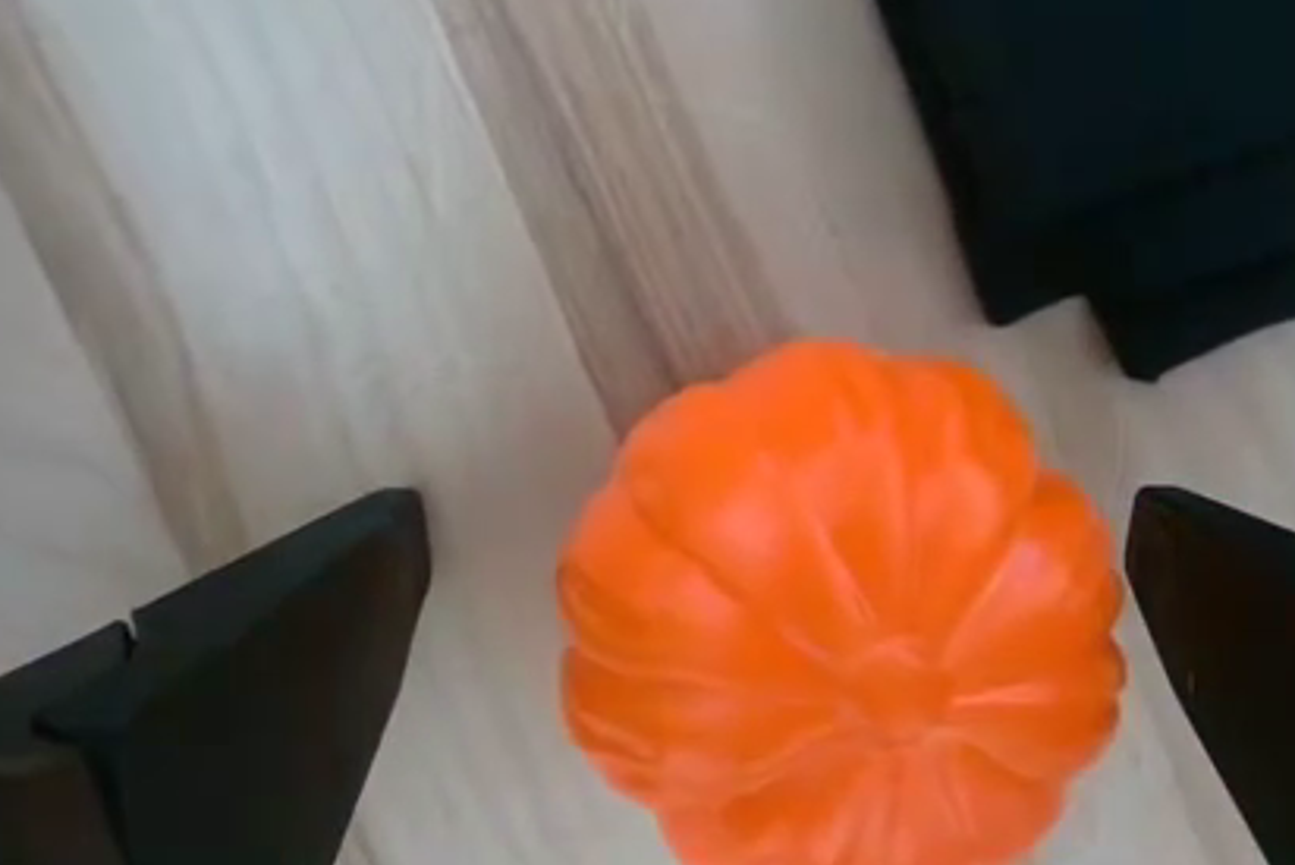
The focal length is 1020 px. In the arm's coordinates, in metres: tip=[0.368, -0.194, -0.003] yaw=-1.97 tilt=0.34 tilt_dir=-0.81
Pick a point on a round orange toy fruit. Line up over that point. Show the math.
Round orange toy fruit: at (840, 589)
Going straight down, the gripper lands at: (784, 543)
Offset right in the picture ~ -0.003 m
Offset up in the picture ~ 0.003 m
Picture right, in the arm's axes = (cos(yaw), sin(yaw)) = (cos(-1.97), sin(-1.97)) = (-0.389, -0.921)
Picture up, in the arm's axes = (-sin(yaw), cos(yaw)) = (0.921, -0.389)
Move = offset right * picture right + offset up * picture up = -0.003 * (-0.389, -0.921) + 0.003 * (0.921, -0.389) = (0.004, 0.002) m
Goal = tip + move = (0.368, -0.194) + (0.004, 0.002) = (0.372, -0.192) m
Distance to move = sqrt(0.004**2 + 0.002**2) = 0.004 m
Lined up before the move (within 0.02 m)? 0.004 < 0.02, so yes
